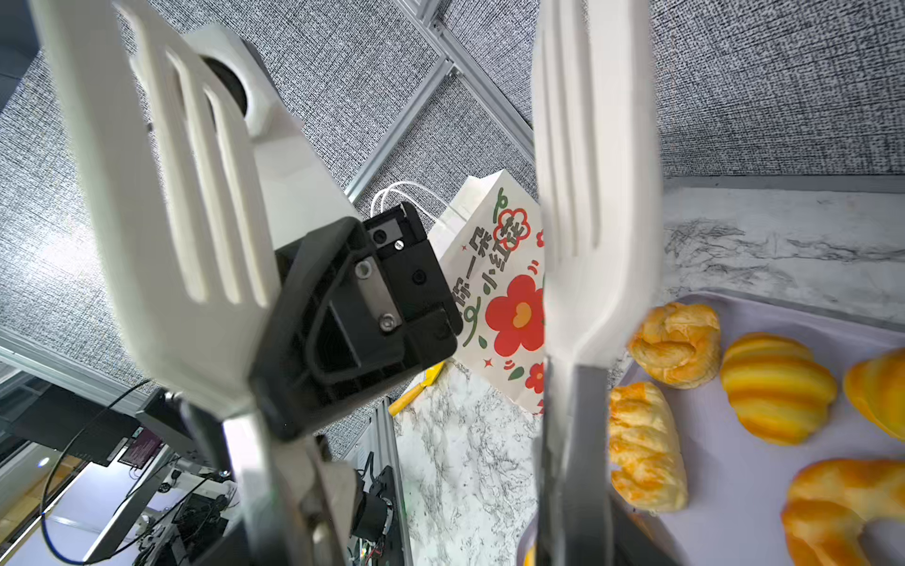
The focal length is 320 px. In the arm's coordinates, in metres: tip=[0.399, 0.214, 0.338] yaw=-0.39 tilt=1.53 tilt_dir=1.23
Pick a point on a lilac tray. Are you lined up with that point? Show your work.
Lilac tray: at (727, 529)
Where the gripper would land if lowered vertically: (443, 455)
Gap right in the picture ≈ 0.010 m
Gap up in the picture ≈ 0.075 m (measured parallel to the ground, though from here the point appears below the landing spot)
Picture right, in the arm's axes = (cos(yaw), sin(yaw)) = (cos(-0.39), sin(-0.39)) = (0.925, -0.380)
Picture up, in the arm's axes = (-sin(yaw), cos(yaw)) = (0.380, 0.925)
Move = gap right × picture right + gap up × picture up = 0.010 × (0.925, -0.380) + 0.075 × (0.380, 0.925) = (0.038, 0.066) m
Target = tip + move = (0.399, 0.214) + (0.038, 0.066) = (0.437, 0.280) m
Length of the move = √(0.038² + 0.066²) = 0.076 m
Lined up (within 0.02 m)? 0.076 ≥ 0.02, so no
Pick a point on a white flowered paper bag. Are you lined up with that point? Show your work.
White flowered paper bag: at (491, 260)
Where the gripper would land if lowered vertically: (443, 455)
Gap right in the picture ≈ -0.026 m (measured parallel to the ground, though from here the point appears right of the landing spot)
Gap up in the picture ≈ 0.297 m
Picture right, in the arm's axes = (cos(yaw), sin(yaw)) = (cos(-0.39), sin(-0.39)) = (0.925, -0.380)
Picture up, in the arm's axes = (-sin(yaw), cos(yaw)) = (0.380, 0.925)
Move = gap right × picture right + gap up × picture up = -0.026 × (0.925, -0.380) + 0.297 × (0.380, 0.925) = (0.089, 0.285) m
Target = tip + move = (0.399, 0.214) + (0.089, 0.285) = (0.488, 0.499) m
Length of the move = √(0.089² + 0.285²) = 0.299 m
Lined up (within 0.02 m)? 0.299 ≥ 0.02, so no
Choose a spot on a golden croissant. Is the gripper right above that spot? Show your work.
Golden croissant: at (648, 482)
Where the gripper would land if lowered vertically: (443, 455)
Gap right in the picture ≈ -0.019 m (measured parallel to the ground, though from here the point appears right of the landing spot)
Gap up in the picture ≈ 0.107 m (measured parallel to the ground, though from here the point appears below the landing spot)
Picture right, in the arm's axes = (cos(yaw), sin(yaw)) = (cos(-0.39), sin(-0.39)) = (0.925, -0.380)
Picture up, in the arm's axes = (-sin(yaw), cos(yaw)) = (0.380, 0.925)
Move = gap right × picture right + gap up × picture up = -0.019 × (0.925, -0.380) + 0.107 × (0.380, 0.925) = (0.023, 0.106) m
Target = tip + move = (0.399, 0.214) + (0.023, 0.106) = (0.422, 0.320) m
Length of the move = √(0.023² + 0.106²) = 0.108 m
Lined up (within 0.02 m)? 0.108 ≥ 0.02, so no
